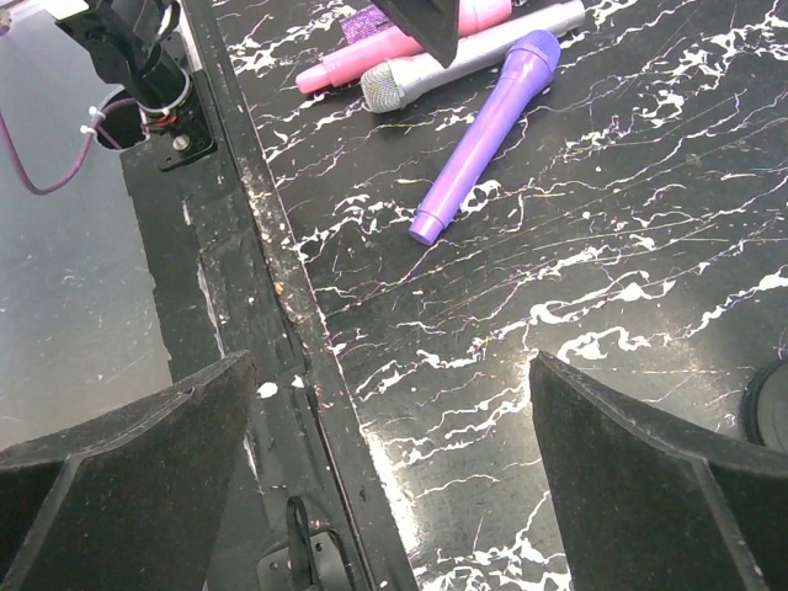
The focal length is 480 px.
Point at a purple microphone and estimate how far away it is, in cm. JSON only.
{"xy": [532, 58], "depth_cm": 44.2}
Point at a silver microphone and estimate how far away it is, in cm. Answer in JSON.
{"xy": [395, 83], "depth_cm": 46.4}
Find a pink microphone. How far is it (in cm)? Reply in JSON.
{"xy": [349, 62], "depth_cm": 50.5}
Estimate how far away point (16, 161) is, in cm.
58.3
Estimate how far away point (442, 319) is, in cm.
42.5
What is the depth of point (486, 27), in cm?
49.8
